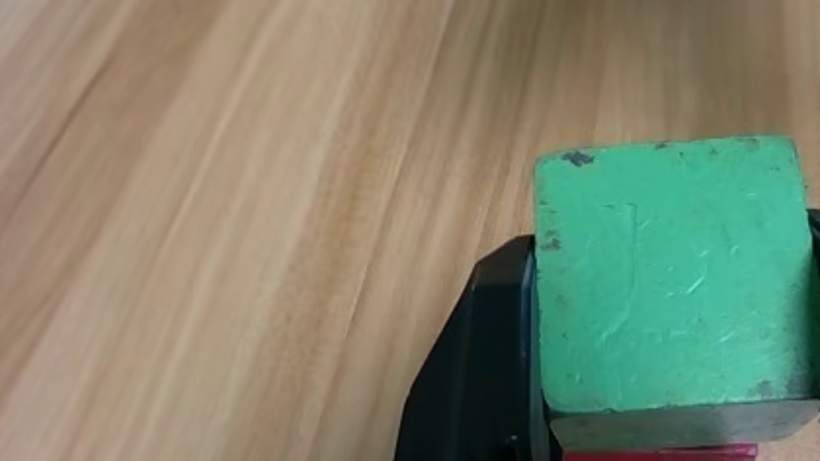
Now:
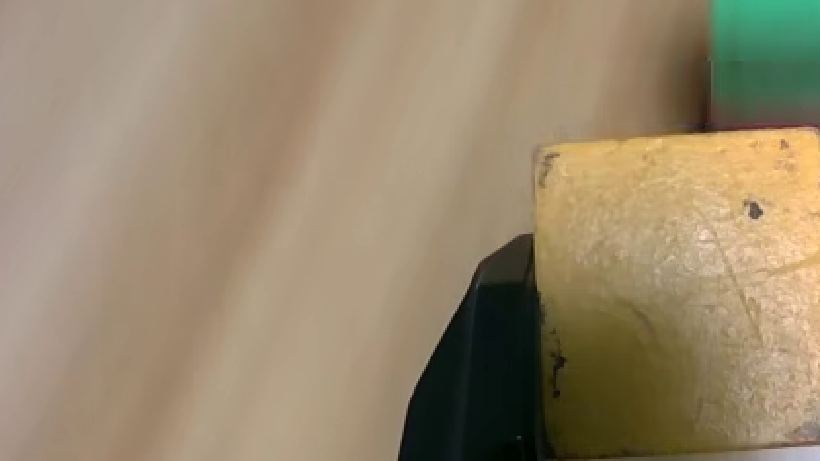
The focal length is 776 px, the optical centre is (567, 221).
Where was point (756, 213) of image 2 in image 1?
moved
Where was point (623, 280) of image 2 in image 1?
moved
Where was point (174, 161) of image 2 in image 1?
out of view
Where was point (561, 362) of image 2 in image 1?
moved
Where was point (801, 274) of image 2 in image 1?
moved
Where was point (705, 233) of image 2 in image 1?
moved
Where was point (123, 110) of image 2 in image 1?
out of view
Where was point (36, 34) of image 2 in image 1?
out of view
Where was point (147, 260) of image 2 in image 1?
out of view
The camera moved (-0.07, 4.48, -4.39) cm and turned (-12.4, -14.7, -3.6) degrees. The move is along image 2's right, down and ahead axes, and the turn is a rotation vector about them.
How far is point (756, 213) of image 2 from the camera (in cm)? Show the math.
Match in image 1: it moved, so can't triangulate
Depth: about 10.3 cm
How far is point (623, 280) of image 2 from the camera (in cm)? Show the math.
Match in image 1: it moved, so can't triangulate
Depth: about 10.3 cm
